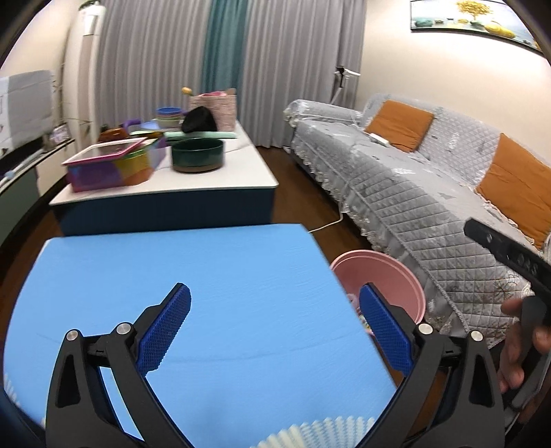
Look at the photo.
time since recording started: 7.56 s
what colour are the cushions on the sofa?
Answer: orange-brown
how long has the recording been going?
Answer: 7.56 s
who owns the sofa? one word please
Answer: unknown
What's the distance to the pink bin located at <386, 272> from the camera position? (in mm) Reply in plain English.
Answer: The pink bin located at <386, 272> sits about 496mm away.
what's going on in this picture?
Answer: a gripper is held over a light blue table in a room with a covered sofa, a pink tub on the floor and a white-topped counter holding various containers.
